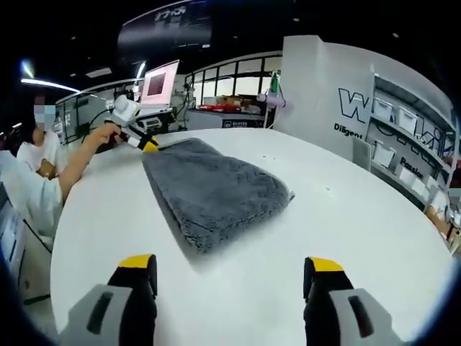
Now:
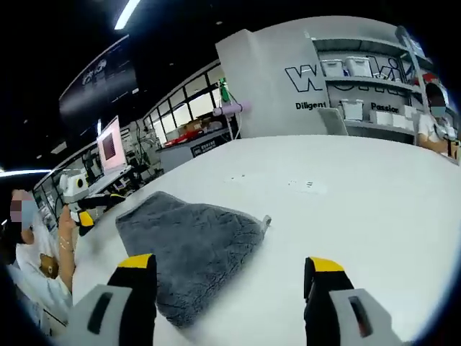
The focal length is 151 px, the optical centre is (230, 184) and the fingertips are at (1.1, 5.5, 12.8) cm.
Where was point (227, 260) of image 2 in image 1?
[259, 206]
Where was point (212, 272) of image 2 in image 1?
[246, 210]
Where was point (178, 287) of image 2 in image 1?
[212, 212]
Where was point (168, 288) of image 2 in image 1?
[199, 211]
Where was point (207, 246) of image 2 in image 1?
[242, 192]
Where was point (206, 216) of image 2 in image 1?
[244, 170]
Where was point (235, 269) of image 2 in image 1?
[264, 215]
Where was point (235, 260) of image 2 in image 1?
[266, 209]
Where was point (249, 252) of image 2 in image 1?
[277, 209]
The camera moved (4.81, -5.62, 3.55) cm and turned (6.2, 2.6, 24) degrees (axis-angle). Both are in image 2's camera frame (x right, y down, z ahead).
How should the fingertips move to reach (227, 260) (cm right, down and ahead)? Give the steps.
In image 1: (259, 206)
Lens distortion: too large to triangulate
Depth ≈ 16.8 cm
Right of the camera ≈ -0.5 cm
Down from the camera ≈ 9.3 cm
Offset = (right, down, depth) - fingertips = (-0.5, 9.3, 16.8) - (1.1, 5.5, 12.8) = (-1.6, 3.8, 4.0) cm
Would closing now pinch that exact spot? no
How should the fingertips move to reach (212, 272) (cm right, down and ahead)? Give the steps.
In image 1: (246, 210)
Lens distortion: too large to triangulate
Depth ≈ 15.5 cm
Right of the camera ≈ -2.1 cm
Down from the camera ≈ 10.3 cm
Offset = (right, down, depth) - fingertips = (-2.1, 10.3, 15.5) - (1.1, 5.5, 12.8) = (-3.2, 4.8, 2.7) cm
Would closing now pinch that exact spot? no
